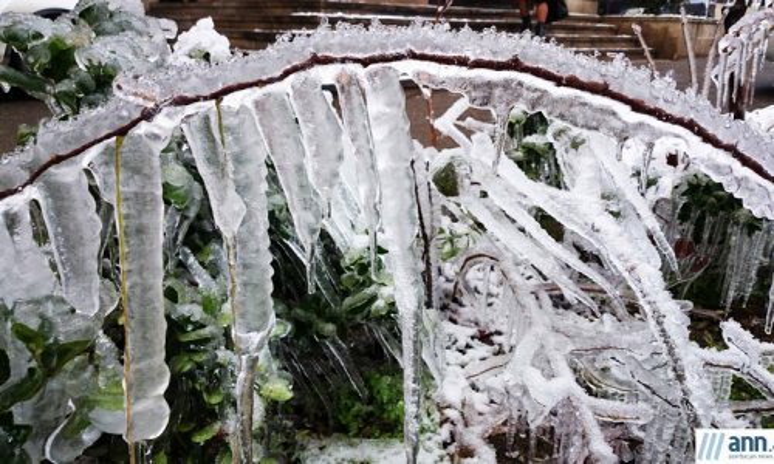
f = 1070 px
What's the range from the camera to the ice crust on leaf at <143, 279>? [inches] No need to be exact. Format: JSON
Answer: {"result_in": 26}
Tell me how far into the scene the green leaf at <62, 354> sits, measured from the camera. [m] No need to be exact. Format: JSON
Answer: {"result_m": 0.83}
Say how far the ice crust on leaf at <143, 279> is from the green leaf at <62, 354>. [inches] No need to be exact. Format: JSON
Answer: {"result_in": 8}
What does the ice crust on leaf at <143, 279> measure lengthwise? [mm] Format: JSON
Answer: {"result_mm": 194}
